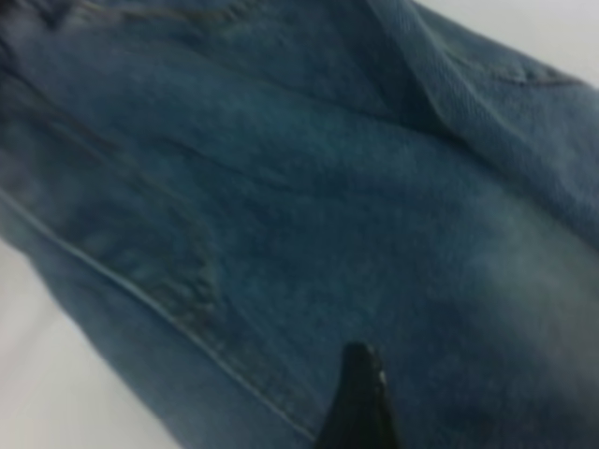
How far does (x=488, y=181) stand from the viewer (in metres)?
0.256

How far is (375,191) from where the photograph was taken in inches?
10.09

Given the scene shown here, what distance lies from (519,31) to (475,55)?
0.026 metres

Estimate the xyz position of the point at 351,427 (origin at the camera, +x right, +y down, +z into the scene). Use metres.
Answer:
(0.009, 0.031, 0.091)

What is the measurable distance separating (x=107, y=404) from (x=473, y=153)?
0.191 metres

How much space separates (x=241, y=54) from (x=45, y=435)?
0.192 meters

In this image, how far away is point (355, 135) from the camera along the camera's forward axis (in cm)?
26.6

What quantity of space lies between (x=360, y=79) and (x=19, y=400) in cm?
20.8

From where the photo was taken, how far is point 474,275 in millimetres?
239

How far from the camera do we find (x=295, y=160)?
262 millimetres

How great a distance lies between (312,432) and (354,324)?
45 mm

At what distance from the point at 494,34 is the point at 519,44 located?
0.042ft

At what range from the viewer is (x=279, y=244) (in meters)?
0.251

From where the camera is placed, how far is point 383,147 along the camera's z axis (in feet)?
0.863

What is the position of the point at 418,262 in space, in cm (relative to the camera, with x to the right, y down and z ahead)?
(5.3, 1.4, 24.3)

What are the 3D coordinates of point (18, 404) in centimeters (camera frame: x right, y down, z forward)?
(-11.3, 7.2, 23.5)

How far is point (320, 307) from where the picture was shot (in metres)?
0.238

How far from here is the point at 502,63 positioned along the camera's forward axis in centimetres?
27.0
